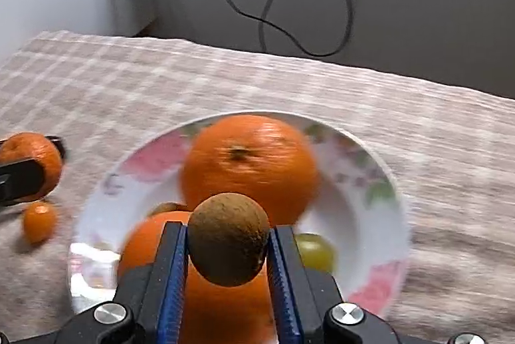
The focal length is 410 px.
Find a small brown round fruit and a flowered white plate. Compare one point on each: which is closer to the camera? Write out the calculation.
Small brown round fruit: at (228, 237), depth: about 11.0 cm
Flowered white plate: at (393, 244), depth: about 17.9 cm
Compare the depths: 11.0 < 17.9
Closer to the camera: small brown round fruit
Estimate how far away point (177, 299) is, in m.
0.091
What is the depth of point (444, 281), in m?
0.185
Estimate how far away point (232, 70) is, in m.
0.371
